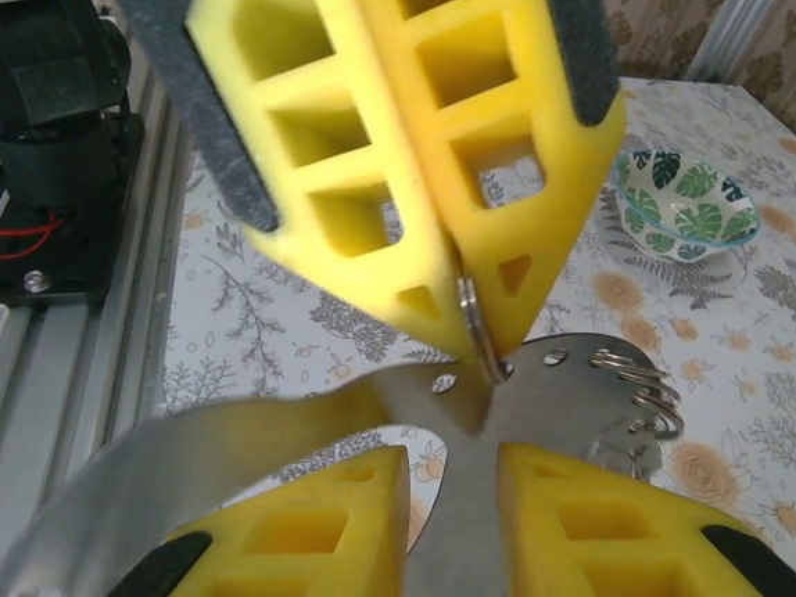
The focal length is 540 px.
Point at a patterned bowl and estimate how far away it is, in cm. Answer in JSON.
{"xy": [685, 202], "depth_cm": 48.9}
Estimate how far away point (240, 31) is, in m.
0.062
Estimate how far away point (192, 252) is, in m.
0.374
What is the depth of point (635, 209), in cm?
41.6
